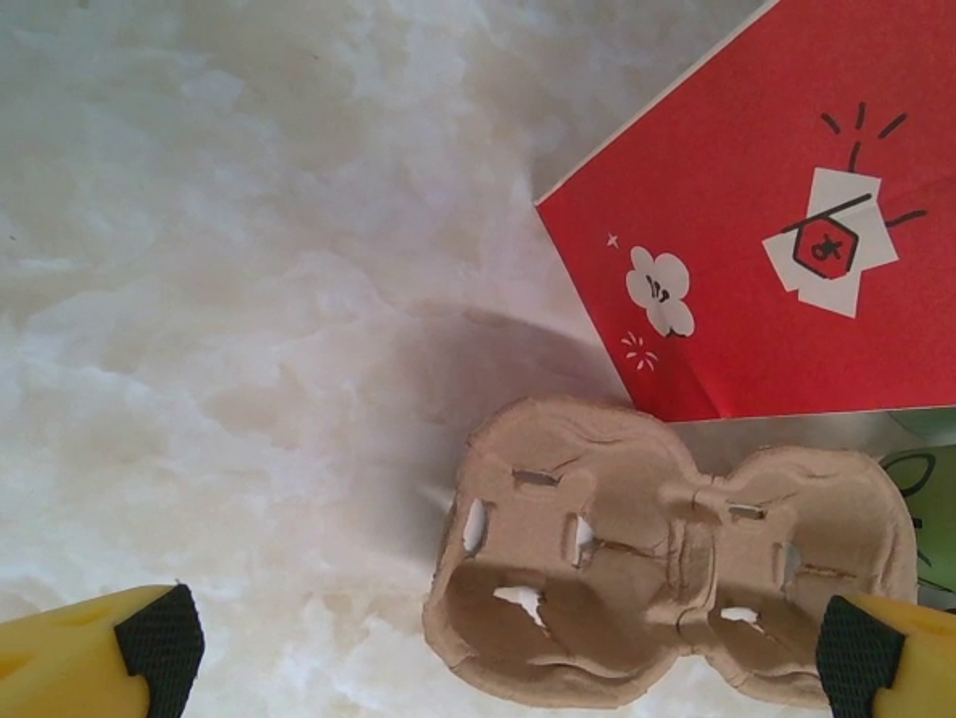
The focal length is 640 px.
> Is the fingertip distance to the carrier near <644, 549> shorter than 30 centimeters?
yes
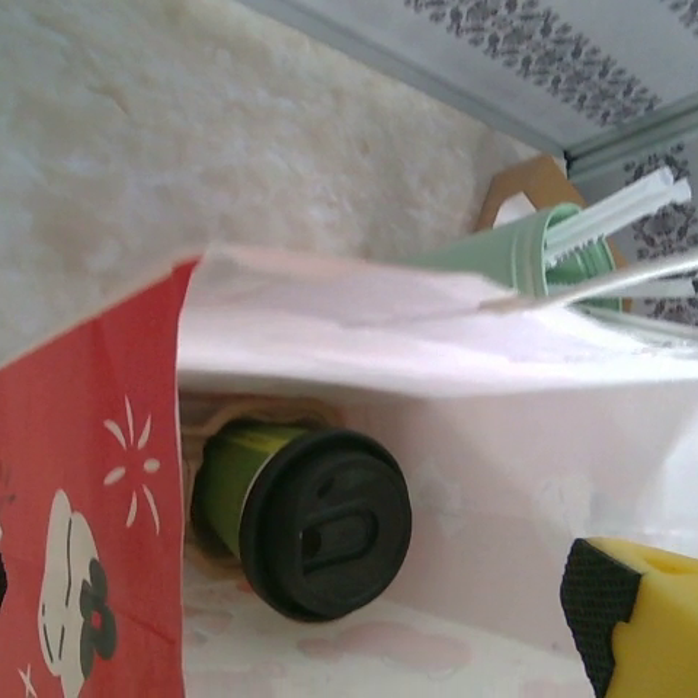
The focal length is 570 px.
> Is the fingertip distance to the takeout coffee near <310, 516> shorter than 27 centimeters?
yes
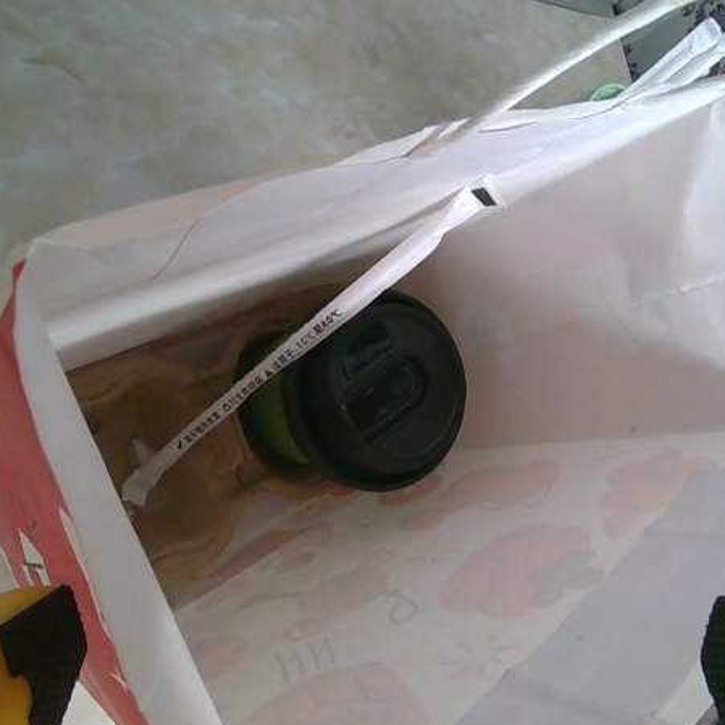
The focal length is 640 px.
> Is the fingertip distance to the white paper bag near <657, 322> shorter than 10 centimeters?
no
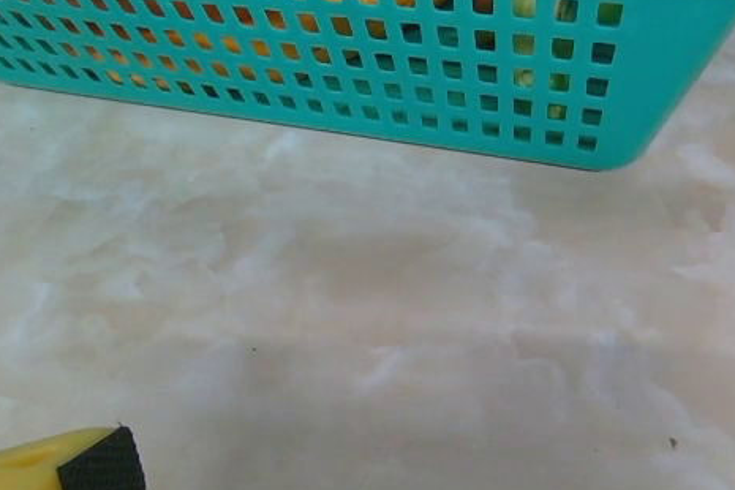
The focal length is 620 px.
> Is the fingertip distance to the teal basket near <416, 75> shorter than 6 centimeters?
no
